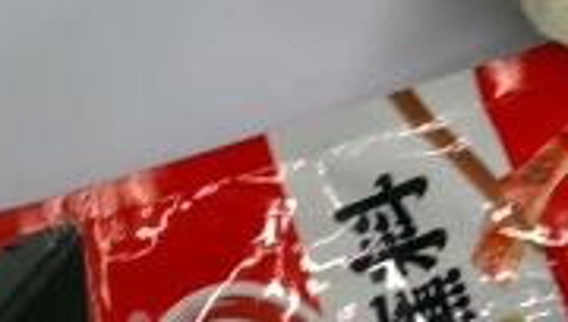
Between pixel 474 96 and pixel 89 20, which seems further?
pixel 89 20

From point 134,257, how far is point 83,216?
0.71 inches

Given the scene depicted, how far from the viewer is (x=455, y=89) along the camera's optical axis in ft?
0.608

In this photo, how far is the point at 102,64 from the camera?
215 millimetres

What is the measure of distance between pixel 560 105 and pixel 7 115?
0.526 feet

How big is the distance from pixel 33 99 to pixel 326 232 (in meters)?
0.102

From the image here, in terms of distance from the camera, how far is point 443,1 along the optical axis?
0.681ft

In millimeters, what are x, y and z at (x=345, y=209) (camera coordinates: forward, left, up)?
(184, -16, -13)

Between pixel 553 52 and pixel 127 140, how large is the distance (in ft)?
0.400

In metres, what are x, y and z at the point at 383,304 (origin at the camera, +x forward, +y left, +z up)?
(0.177, -0.026, -0.038)

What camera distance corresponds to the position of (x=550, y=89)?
0.179m

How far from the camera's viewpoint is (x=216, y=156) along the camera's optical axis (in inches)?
7.50

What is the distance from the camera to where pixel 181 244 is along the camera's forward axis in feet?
0.610

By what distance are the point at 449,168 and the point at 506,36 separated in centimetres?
5.0

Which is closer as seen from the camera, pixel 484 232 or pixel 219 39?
pixel 484 232

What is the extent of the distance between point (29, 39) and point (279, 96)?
0.083m

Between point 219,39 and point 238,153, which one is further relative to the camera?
point 219,39

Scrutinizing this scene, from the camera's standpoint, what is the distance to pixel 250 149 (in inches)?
7.50

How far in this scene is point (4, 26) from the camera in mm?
223

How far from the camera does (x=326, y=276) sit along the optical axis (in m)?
0.180

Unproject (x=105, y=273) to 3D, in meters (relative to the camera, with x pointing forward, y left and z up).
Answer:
(0.184, 0.048, -0.031)
